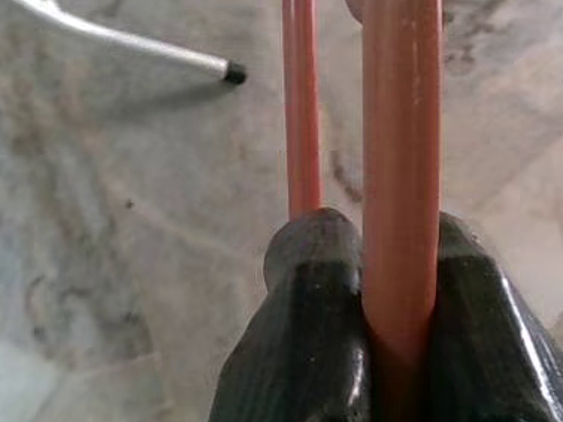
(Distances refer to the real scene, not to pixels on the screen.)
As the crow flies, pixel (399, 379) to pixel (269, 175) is 751 mm.
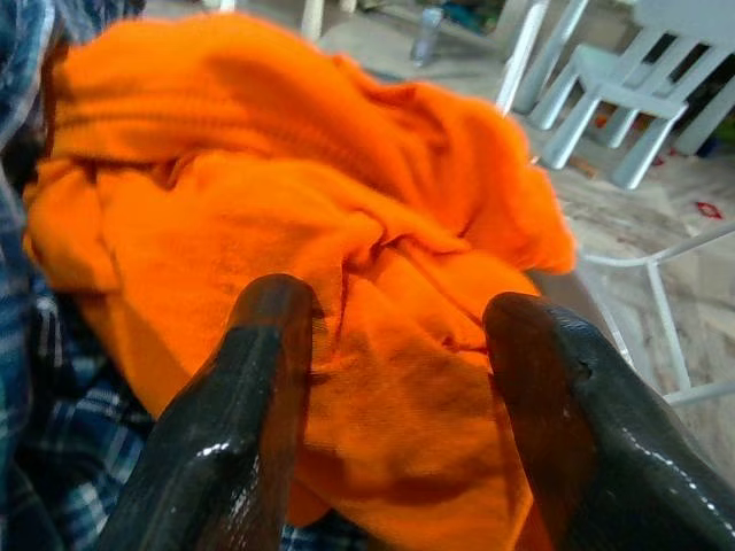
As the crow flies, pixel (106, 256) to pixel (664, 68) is 1510 mm.
